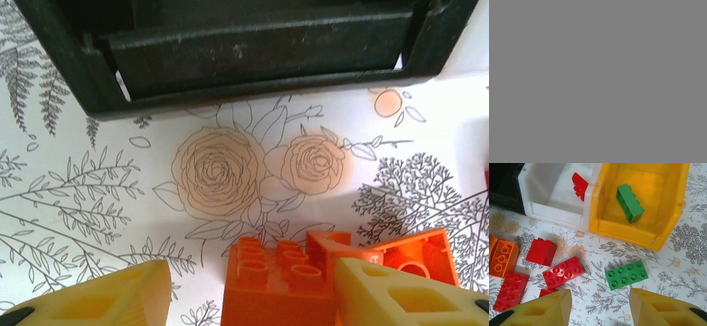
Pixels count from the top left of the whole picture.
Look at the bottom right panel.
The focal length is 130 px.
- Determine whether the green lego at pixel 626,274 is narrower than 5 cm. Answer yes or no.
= Yes
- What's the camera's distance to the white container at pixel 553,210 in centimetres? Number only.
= 22.2
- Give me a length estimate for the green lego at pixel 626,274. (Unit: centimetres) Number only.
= 6.3
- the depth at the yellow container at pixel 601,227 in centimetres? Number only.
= 21.3
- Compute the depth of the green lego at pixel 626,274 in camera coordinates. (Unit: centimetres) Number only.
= 21.1
